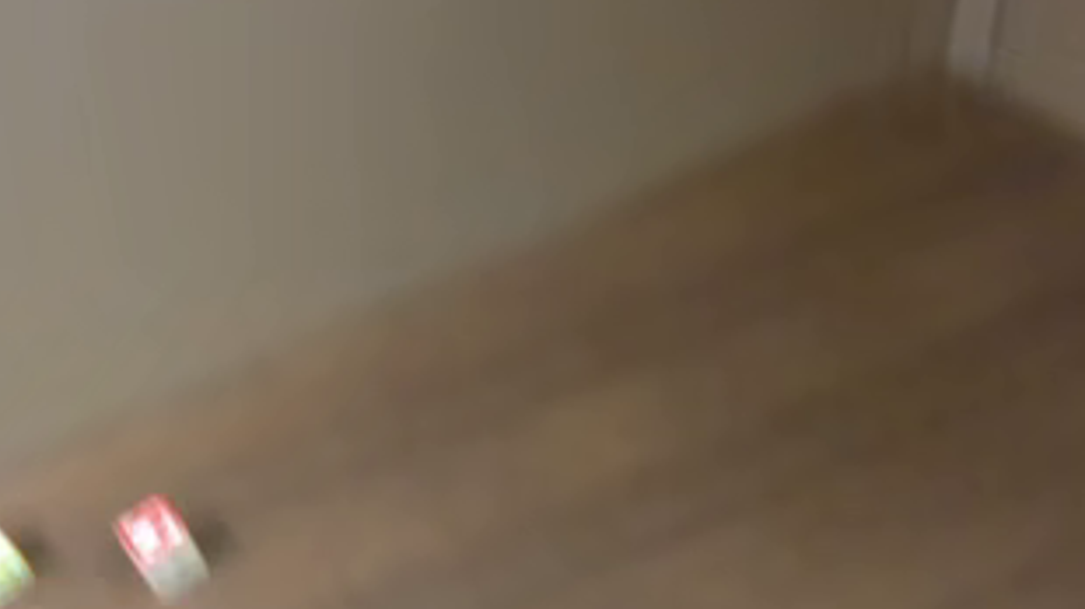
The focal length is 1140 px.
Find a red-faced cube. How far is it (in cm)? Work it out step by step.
Pixel: (152, 526)
Edges: (137, 509), (187, 585)
Apparent span = sqrt((187 - 137)^2 + (585 - 509)^2) = 91 px
True span: about 4.7 cm
Distance from the camera = focal length * true span / apparent span = 1140 * 4.7 / 91 = 58.9 cm
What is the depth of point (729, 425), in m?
0.587
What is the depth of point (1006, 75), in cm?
72.1
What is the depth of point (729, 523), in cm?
54.6
